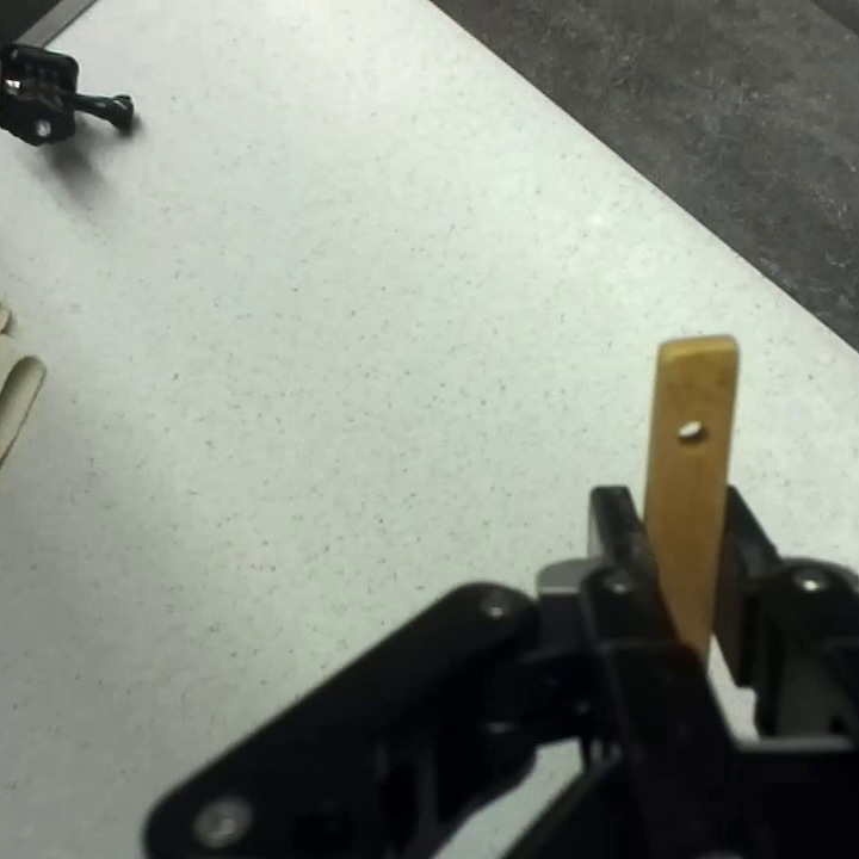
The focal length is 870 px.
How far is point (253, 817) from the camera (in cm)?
8.4
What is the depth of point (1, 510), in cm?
41.6
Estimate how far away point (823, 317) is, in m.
1.230
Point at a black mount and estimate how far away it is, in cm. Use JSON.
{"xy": [37, 96], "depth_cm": 42.7}
